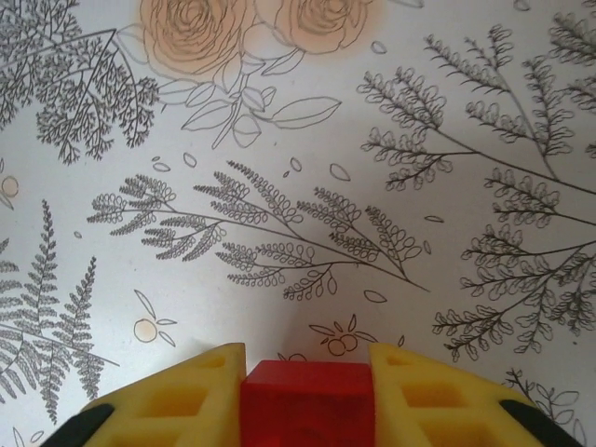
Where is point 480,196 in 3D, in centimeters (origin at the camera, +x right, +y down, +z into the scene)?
(4.8, -0.7, 9.8)

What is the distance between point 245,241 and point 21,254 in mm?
86

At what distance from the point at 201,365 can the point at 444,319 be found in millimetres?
65

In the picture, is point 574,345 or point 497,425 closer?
point 497,425

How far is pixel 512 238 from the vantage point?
3.79 inches

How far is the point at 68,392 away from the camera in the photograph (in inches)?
4.97

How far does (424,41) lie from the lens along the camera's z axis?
10.0 cm

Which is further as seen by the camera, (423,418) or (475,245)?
(475,245)

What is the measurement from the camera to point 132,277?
0.120m

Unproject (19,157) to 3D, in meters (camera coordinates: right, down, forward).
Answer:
(-0.101, -0.024, 0.129)

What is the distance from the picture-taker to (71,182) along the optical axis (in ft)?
0.410

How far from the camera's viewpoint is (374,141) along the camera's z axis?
0.103m

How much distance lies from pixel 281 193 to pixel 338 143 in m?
0.022

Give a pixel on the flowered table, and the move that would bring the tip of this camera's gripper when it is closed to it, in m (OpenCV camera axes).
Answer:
[279,186], offset (-0.007, -0.047, 0.016)

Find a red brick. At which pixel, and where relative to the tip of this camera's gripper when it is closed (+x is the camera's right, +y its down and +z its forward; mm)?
(307, 402), offset (0, 5, -11)

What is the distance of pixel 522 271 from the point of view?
0.096 meters

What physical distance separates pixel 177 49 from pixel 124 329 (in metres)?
0.093

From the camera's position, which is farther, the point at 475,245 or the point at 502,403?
the point at 475,245

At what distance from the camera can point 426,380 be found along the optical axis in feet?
0.235
